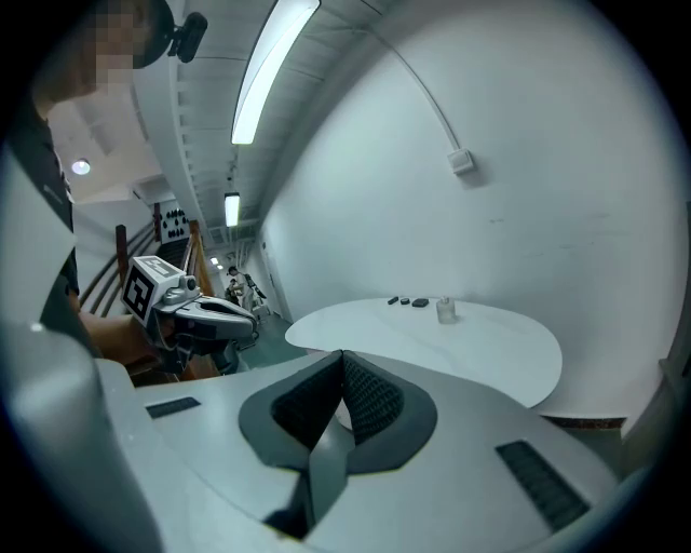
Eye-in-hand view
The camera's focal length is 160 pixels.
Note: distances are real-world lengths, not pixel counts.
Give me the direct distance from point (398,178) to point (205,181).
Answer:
Best guess: 2.49 m.
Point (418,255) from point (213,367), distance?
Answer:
Just about 2.14 m.
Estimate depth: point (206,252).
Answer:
3.66 m.
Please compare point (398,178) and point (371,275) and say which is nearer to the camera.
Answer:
The closer one is point (398,178).
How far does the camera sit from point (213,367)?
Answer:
Around 1.30 m.
